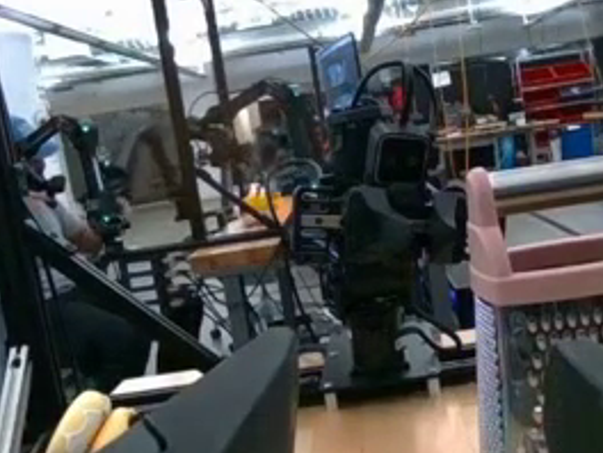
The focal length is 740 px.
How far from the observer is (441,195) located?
62.2 cm

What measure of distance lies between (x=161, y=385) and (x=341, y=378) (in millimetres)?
220

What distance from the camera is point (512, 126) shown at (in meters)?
5.266

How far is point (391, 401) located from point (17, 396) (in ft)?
1.234

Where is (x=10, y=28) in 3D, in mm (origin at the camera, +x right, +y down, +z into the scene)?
(-1819, -1243, 4810)

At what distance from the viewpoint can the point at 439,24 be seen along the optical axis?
5.271m

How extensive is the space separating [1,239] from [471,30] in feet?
16.373

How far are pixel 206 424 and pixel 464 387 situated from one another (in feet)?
2.342

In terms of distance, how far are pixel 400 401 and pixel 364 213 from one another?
23.7 cm

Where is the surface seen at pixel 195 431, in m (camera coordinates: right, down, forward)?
(-0.010, 0.020, 0.073)

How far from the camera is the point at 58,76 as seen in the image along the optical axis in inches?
203.47

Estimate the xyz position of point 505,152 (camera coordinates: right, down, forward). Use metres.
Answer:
(1.552, -0.561, 5.510)

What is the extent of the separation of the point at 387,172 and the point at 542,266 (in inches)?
9.75

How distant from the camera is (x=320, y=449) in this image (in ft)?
2.188

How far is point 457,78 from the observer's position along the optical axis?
528.6 cm

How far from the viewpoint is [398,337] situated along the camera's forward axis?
79.3 cm

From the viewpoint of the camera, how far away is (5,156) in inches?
30.76

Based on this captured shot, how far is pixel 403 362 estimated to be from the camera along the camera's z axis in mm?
780
